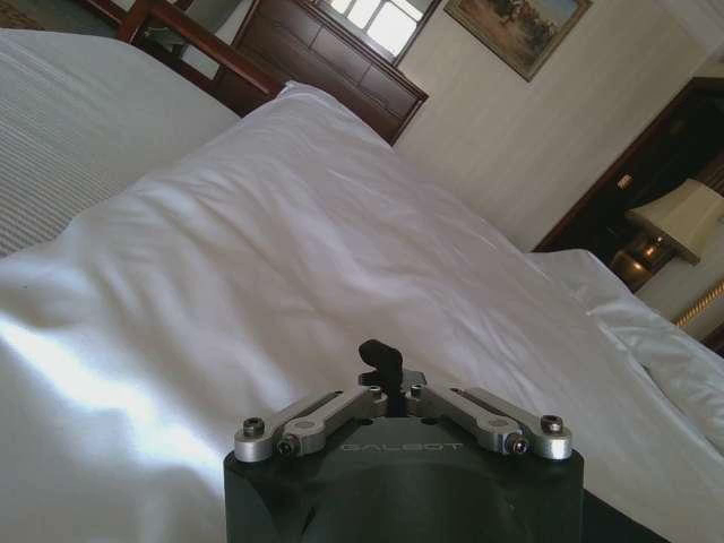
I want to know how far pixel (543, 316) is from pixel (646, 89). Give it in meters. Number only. 3.29
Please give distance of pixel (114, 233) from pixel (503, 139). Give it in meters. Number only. 3.45
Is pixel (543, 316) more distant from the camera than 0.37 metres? yes
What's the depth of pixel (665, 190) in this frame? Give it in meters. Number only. 3.26
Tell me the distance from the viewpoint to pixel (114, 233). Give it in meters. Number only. 0.26
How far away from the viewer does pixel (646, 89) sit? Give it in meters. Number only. 3.21
